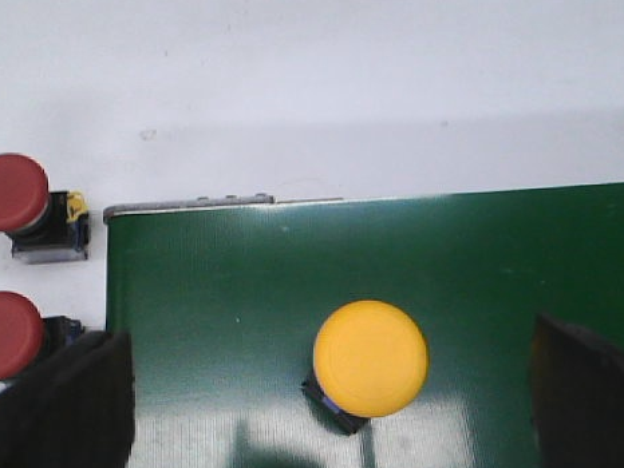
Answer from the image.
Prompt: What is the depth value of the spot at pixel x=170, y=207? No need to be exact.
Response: Its depth is about 12 in.

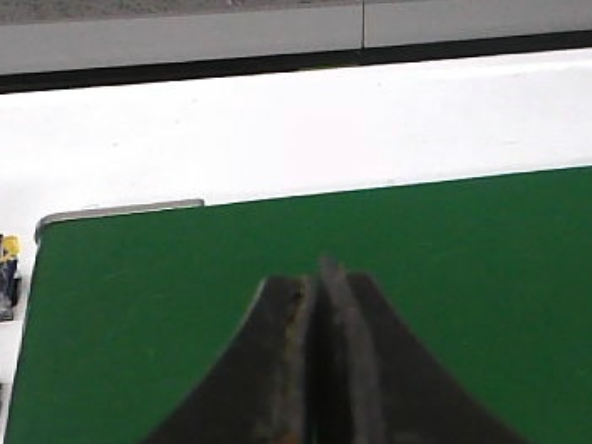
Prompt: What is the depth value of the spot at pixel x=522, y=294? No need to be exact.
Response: Its depth is about 14 in.

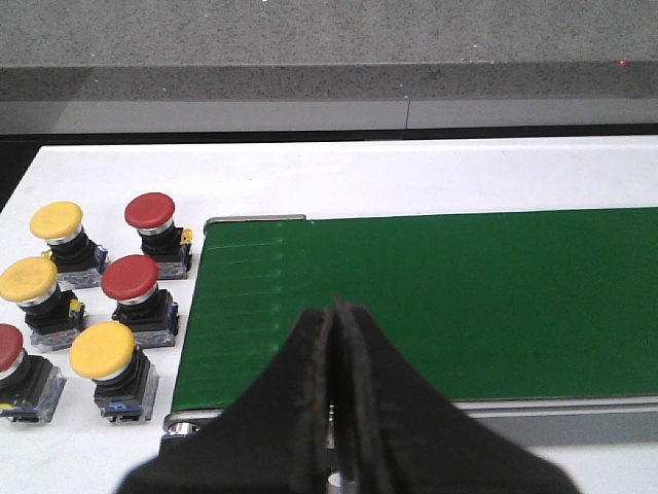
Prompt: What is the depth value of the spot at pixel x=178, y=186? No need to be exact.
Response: Its depth is about 21 in.

